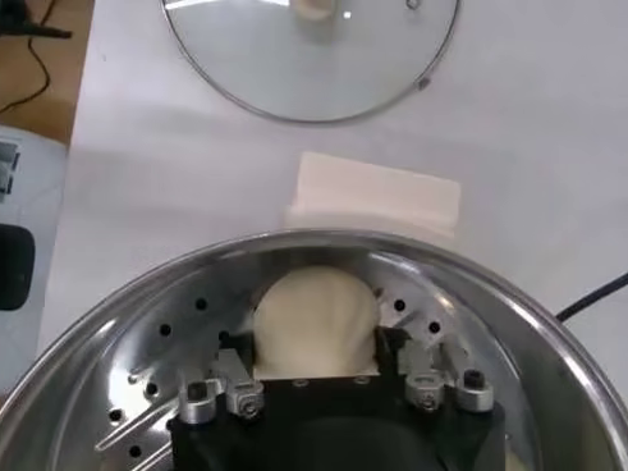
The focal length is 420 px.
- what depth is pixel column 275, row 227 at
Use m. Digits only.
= 0.381
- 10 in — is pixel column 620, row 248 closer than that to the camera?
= No.
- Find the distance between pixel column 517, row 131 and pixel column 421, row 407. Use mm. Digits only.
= 343
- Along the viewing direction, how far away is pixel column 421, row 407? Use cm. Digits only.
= 14.7
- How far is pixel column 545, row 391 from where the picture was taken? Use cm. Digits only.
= 23.8
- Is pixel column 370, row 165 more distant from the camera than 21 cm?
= Yes.
